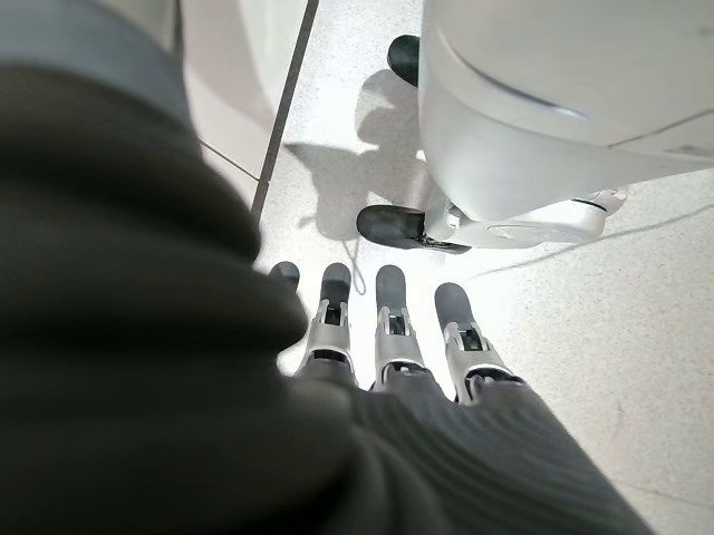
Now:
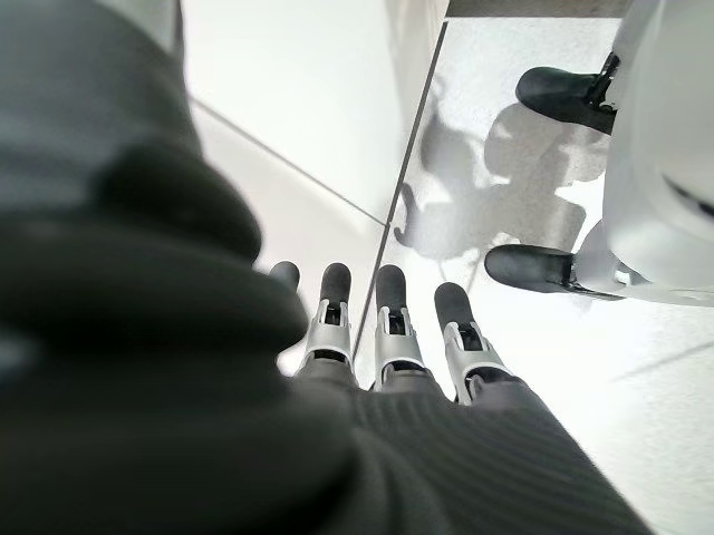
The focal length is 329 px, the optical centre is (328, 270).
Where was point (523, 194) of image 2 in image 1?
[391, 158]
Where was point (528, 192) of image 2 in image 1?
[395, 156]
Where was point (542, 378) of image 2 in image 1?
hidden
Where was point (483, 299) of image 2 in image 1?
[357, 257]
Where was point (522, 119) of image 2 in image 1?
[391, 86]
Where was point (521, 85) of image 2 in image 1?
[391, 51]
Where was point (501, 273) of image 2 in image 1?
[370, 231]
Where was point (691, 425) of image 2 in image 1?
[517, 356]
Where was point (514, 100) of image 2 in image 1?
[385, 66]
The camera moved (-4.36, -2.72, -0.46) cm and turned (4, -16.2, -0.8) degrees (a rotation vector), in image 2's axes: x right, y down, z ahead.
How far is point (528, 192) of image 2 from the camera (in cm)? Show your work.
In image 1: (395, 156)
Lens distortion: small
With the camera's turn undone = (395, 156) rotated by (-4, 16.2, 0.8) degrees = (500, 172)
Parallax in x = 500 - 528 = -28 px
Pixels from centre = 500 - 328 = 172 px
Depth = (focal length * move right - pixels from centre * move ahead) / parallax = (329 * (-4.36) - 172 * (-0.46)) / (-28) = (-1434.44 - (-79.12)) / (-28) = -1355.32 / (-28) = 48.4 cm
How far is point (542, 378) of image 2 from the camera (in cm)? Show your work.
In image 1: hidden, so can't triangulate
Estimated depth: about 47.1 cm
